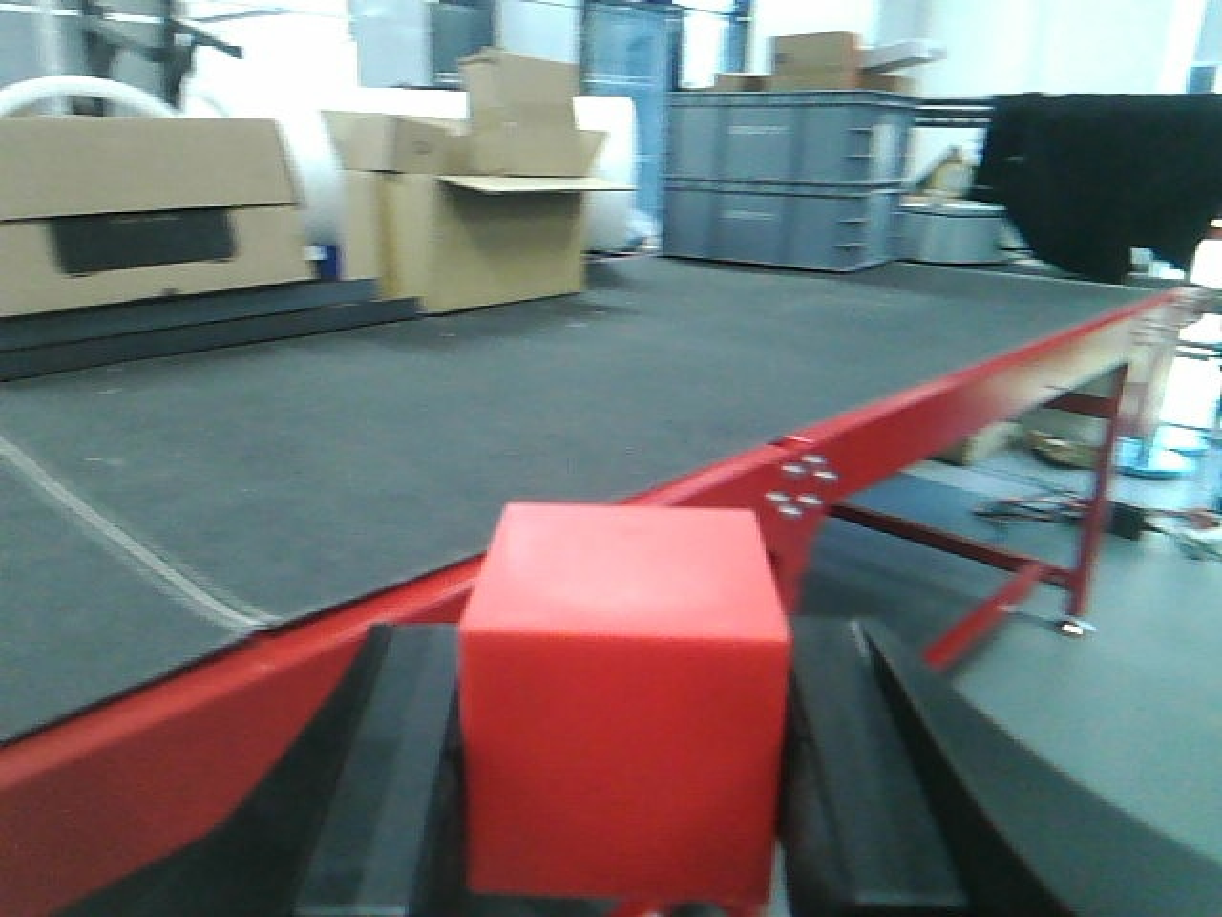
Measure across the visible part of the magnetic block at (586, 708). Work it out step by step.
Actual span ≈ 3.4 cm
Edges: (458, 705), (783, 715)
Span in pixels = √((783 − 458)² + (715 − 705)²) = 325 px
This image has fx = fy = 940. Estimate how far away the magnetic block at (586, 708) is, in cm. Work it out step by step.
Depth = focal length × actual span / span in pixels = 940 × 3.4 / 325 = 9.8 cm
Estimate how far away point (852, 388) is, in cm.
124.1
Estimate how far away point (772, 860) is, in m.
0.108
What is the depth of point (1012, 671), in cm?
197.7
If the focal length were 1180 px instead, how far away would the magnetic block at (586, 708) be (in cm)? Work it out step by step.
Depth = focal length × actual span / span in pixels = 1180 × 3.4 / 325 = 12.3 cm
